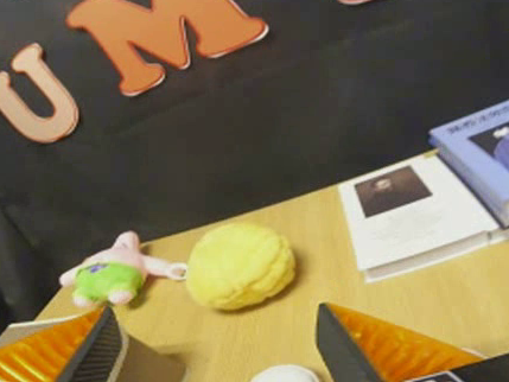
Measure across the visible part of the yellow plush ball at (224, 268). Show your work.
True size ≈ 13.9 cm
Opposite edges: (185, 280), (290, 249)
Size in the image = √((290 − 185)² + (280 − 249)²) = 109 px
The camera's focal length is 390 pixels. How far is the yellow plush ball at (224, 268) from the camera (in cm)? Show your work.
Distance from the camera = focal length × true size ÷ size in the image = 390 × 13.9 ÷ 109 = 49.7 cm
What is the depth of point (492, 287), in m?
0.30
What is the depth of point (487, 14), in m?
0.57
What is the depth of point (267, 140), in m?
0.82
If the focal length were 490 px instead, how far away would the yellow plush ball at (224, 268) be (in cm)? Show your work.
Distance from the camera = focal length × true size ÷ size in the image = 490 × 13.9 ÷ 109 = 62.5 cm
